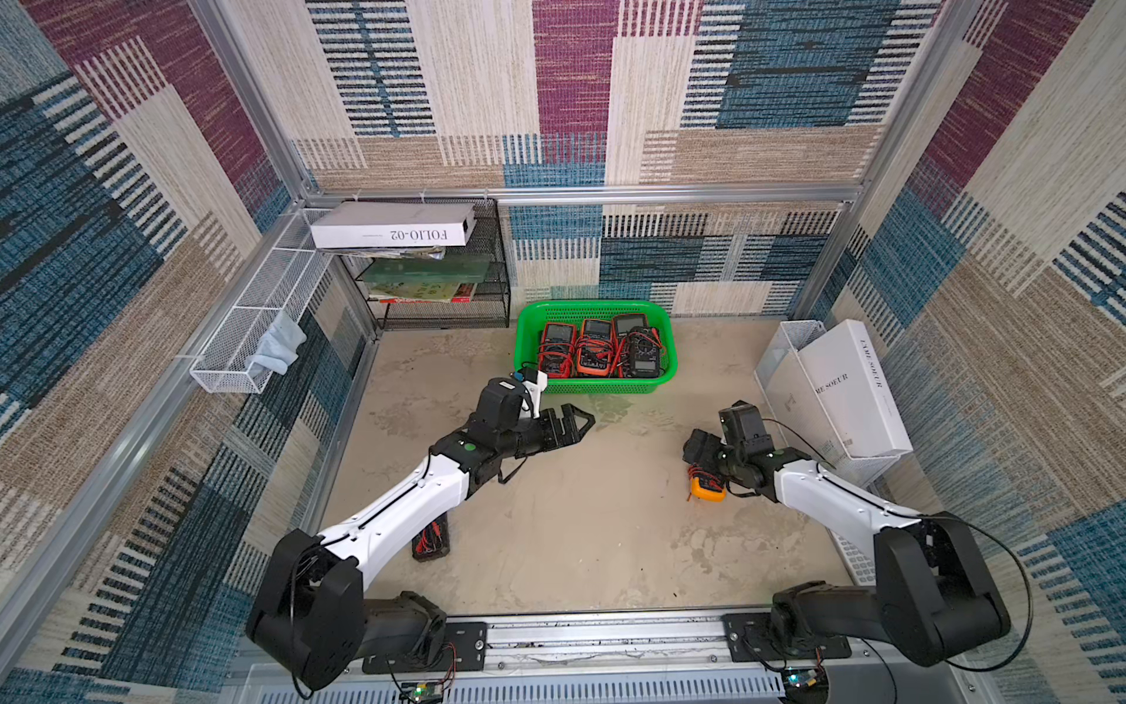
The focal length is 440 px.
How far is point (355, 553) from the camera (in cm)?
43.9
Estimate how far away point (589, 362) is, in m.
1.035
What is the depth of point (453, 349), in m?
1.175
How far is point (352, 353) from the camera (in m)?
1.184
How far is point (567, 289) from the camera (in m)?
1.192
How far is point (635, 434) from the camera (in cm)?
101.5
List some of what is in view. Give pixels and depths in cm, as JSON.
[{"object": "red ANENG multimeter", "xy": [626, 324], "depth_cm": 108.5}, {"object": "green book on shelf", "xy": [403, 278], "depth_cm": 96.4}, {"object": "black wire shelf rack", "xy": [494, 301], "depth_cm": 103.4}]
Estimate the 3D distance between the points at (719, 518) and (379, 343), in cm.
95.5
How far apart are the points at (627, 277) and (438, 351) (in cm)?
53.4
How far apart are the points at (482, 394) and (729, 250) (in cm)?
78.0
